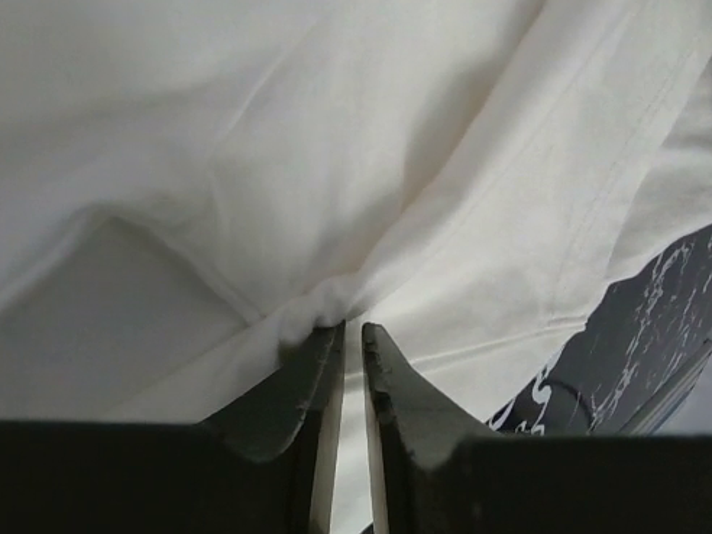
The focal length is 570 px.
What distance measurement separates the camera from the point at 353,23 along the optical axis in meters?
0.113

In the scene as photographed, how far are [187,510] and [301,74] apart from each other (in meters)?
0.089

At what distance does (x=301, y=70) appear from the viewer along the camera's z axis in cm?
10.9

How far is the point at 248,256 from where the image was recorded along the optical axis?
117 millimetres

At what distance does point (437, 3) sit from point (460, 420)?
9.2cm

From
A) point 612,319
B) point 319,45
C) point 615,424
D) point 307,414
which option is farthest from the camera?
point 615,424

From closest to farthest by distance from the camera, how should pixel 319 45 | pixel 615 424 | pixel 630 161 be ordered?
pixel 319 45 < pixel 630 161 < pixel 615 424

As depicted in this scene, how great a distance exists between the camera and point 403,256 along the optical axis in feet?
0.472

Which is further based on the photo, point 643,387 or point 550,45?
point 643,387

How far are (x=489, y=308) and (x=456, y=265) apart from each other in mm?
27

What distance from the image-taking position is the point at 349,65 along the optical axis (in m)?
0.116

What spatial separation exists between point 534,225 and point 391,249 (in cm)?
6.5

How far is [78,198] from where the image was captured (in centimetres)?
8.8

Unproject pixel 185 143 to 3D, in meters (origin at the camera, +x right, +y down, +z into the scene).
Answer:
(-0.029, -0.021, 0.097)

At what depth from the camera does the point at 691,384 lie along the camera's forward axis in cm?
70.4

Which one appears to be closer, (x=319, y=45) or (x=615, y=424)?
(x=319, y=45)

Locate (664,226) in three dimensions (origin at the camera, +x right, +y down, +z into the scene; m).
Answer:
(0.135, -0.018, 0.244)

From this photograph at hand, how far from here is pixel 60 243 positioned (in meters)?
0.090

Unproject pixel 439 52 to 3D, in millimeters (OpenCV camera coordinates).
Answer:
(20, -51, 133)

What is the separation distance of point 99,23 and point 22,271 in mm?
40

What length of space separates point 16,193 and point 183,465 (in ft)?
0.211

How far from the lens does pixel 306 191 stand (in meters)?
0.121

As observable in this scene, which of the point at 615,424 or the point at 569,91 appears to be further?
the point at 615,424
